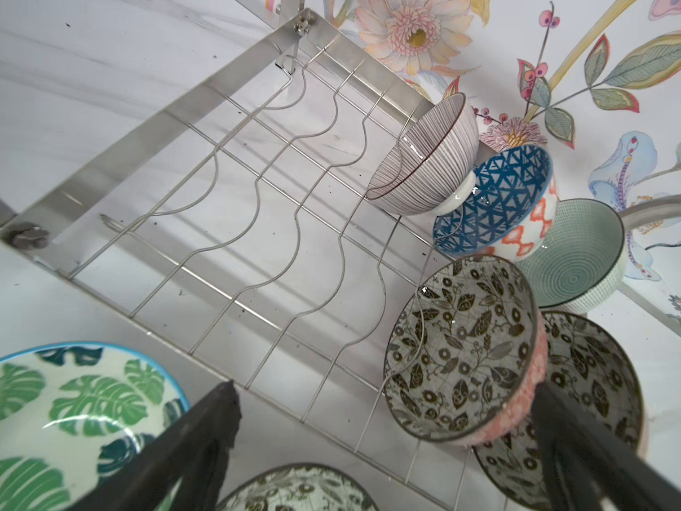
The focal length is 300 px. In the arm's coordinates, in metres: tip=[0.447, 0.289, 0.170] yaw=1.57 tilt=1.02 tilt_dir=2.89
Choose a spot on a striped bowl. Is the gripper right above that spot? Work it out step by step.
Striped bowl: pixel (426, 167)
Going straight down, the gripper lands at: (298, 401)
Gap right in the image ≈ 0.051 m
Gap up in the image ≈ 0.131 m
Image right, in the arm's axes = (cos(yaw), sin(yaw)) = (cos(1.57), sin(1.57)) = (0.001, 1.000)
Image up, in the arm's axes = (-sin(yaw), cos(yaw)) = (-1.000, 0.001)
Move = gap right * image right + gap up * image up = 0.051 * (0.001, 1.000) + 0.131 * (-1.000, 0.001) = (-0.131, 0.051) m
Goal = tip + move = (0.447, 0.289) + (-0.131, 0.051) = (0.316, 0.340) m
Length of the move = sqrt((-0.131)^2 + 0.051^2) = 0.141 m
Lined up (within 0.02 m)? 0.141 >= 0.02, so no
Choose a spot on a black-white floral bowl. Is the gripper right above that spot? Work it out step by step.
Black-white floral bowl: pixel (464, 371)
Going straight down, the gripper lands at: (298, 401)
Gap right in the image ≈ 0.112 m
Gap up in the image ≈ 0.017 m
Image right, in the arm's axes = (cos(yaw), sin(yaw)) = (cos(1.57), sin(1.57)) = (0.001, 1.000)
Image up, in the arm's axes = (-sin(yaw), cos(yaw)) = (-1.000, 0.001)
Move = gap right * image right + gap up * image up = 0.112 * (0.001, 1.000) + 0.017 * (-1.000, 0.001) = (-0.017, 0.112) m
Goal = tip + move = (0.447, 0.289) + (-0.017, 0.112) = (0.430, 0.401) m
Length of the move = sqrt((-0.017)^2 + 0.112^2) = 0.113 m
Lined up (within 0.02 m)? 0.113 >= 0.02, so no
